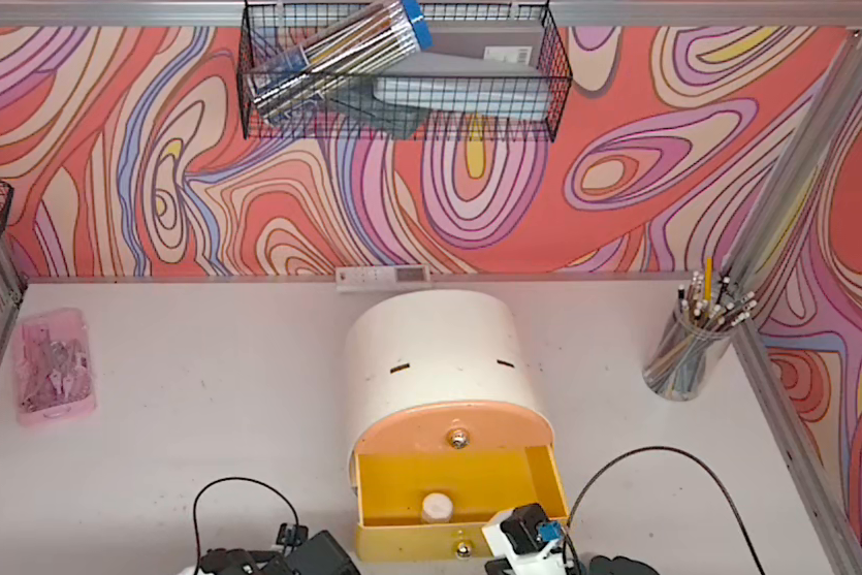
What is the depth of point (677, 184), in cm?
113.6
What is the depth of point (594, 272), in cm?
126.2
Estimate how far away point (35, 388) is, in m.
1.075
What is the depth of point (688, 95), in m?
1.032
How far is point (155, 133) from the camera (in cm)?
106.7
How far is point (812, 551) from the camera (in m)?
0.942
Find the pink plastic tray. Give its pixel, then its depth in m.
(56, 384), 1.073 m
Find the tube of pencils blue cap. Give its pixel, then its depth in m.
(312, 69), 0.815 m
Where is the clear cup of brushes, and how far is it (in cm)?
(691, 347), 100.4 cm
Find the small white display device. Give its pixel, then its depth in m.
(346, 280), 1.214 m
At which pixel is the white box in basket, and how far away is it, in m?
(465, 69), 0.901 m
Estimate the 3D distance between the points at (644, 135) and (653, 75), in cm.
8.8
